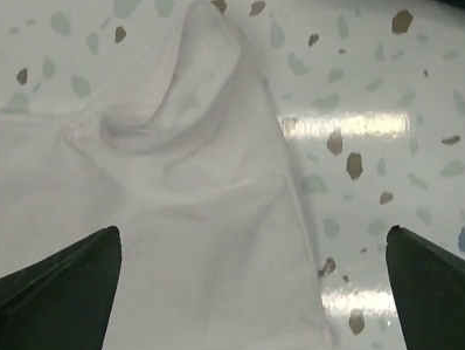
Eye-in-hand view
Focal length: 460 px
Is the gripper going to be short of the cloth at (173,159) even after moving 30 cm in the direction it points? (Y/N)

N

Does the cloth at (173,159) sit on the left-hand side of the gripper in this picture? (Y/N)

Y

